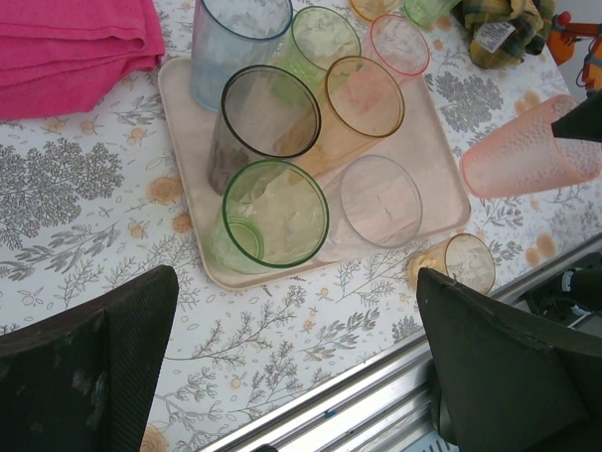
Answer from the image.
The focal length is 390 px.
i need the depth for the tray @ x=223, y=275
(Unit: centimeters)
approximately 39.8 centimeters

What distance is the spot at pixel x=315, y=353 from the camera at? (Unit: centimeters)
approximately 42.1 centimeters

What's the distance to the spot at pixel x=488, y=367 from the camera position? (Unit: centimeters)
approximately 9.4 centimeters

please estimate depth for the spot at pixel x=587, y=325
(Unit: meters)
approximately 0.603 meters

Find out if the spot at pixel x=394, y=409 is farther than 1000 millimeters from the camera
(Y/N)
N

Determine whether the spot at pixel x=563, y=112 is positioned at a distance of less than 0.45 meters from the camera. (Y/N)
Y

